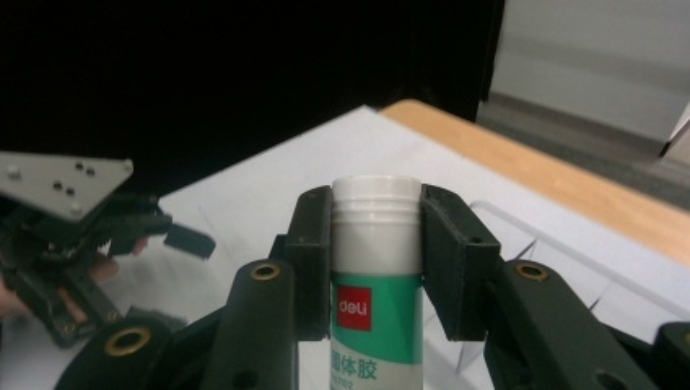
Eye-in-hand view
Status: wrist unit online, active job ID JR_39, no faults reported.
Operator: Let me know how far beyond the spot at pixel (x=75, y=171) the spot at pixel (x=253, y=241) sits along the viewing direction.
Robot: around 143 millimetres
Operator: From the camera, how far is the glue stick at (x=375, y=268)?
Robot: around 75 millimetres
Operator: Which sits further from the lens, the spot at pixel (x=534, y=44) or the spot at pixel (x=676, y=242)?
Robot: the spot at pixel (x=534, y=44)
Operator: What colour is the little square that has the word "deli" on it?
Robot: Red
Operator: depth of the spot at pixel (x=640, y=333)
Robot: around 256 millimetres
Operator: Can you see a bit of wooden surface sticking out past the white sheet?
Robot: Yes, it's visible.
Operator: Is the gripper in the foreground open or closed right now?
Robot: It is closed around a white and green tube.
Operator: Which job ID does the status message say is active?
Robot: JR_39
